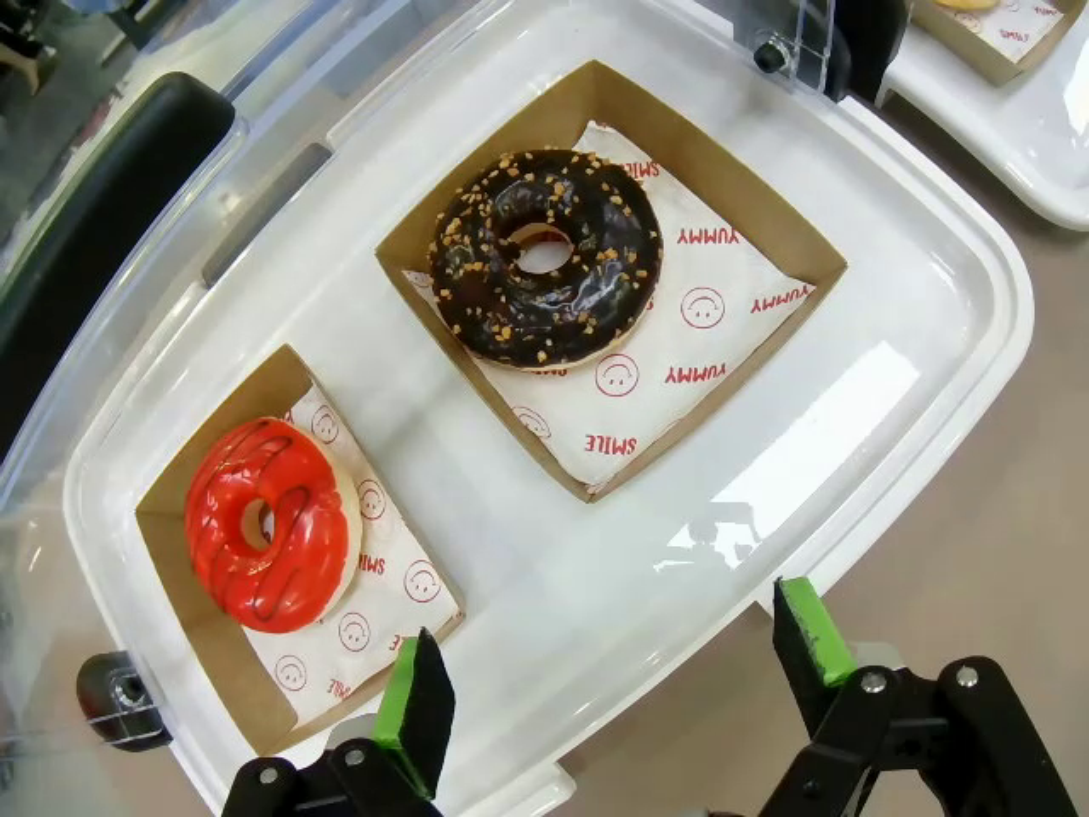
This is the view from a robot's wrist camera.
1. Verify: width of the chocolate donut @ (519, 319) > 20 centimeters? Yes or no?
no
2. How far from the camera would you say the white tray @ (587, 599) is?
about 23 centimeters
